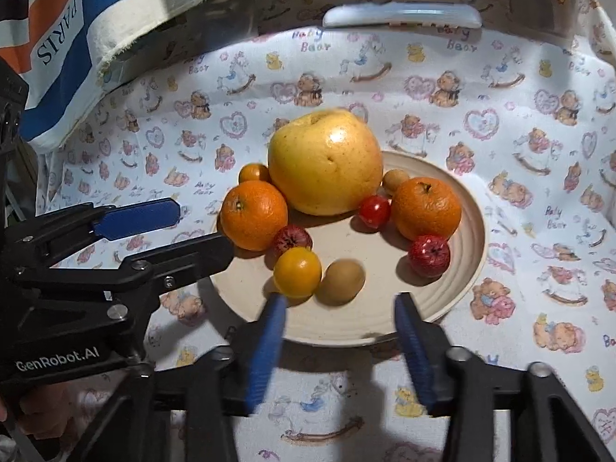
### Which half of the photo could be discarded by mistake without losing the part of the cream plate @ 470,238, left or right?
Left.

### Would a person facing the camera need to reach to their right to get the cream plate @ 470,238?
No.

